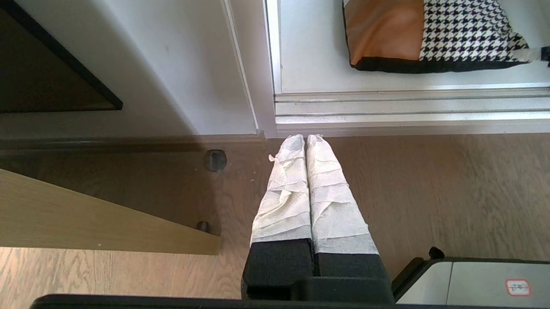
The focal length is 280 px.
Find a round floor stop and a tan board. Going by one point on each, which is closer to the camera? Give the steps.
Round floor stop: pixel (215, 159), depth: about 77.0 cm
Tan board: pixel (86, 219), depth: about 23.6 cm
Compare the depths: 23.6 < 77.0
Closer: tan board
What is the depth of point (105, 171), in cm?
78.2
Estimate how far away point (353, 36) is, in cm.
69.0
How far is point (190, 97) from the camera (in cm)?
55.9
